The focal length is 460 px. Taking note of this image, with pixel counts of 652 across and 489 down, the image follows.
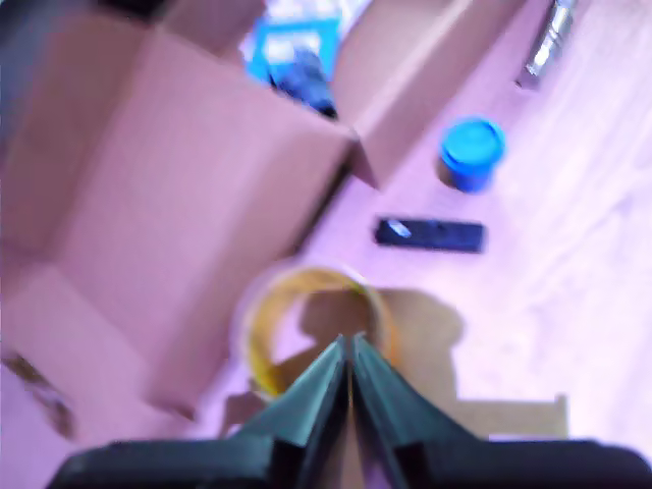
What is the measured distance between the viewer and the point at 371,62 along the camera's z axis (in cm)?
36.2

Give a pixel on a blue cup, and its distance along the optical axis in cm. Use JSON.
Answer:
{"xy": [472, 153], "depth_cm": 26.6}

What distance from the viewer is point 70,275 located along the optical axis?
364 millimetres

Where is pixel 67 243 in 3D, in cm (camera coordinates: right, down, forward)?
(-21.6, -0.8, 37.0)

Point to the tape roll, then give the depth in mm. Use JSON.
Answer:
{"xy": [314, 332], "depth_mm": 298}

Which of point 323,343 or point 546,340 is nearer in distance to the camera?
point 546,340

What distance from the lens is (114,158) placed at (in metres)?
0.351

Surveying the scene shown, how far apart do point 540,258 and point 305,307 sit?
15.0cm

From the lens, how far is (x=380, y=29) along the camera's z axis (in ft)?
1.217

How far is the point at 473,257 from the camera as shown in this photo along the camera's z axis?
28.8 cm

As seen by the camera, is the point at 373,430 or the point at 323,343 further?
the point at 323,343

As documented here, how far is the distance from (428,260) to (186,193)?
0.547 feet

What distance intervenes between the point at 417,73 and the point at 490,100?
0.080 meters

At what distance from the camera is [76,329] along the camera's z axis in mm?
338

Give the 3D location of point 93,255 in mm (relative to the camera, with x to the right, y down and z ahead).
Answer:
(-186, 1, 354)

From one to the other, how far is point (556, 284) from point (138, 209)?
283 mm

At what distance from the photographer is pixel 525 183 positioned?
29.6cm

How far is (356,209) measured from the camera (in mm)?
321

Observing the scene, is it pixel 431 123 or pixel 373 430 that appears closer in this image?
pixel 373 430
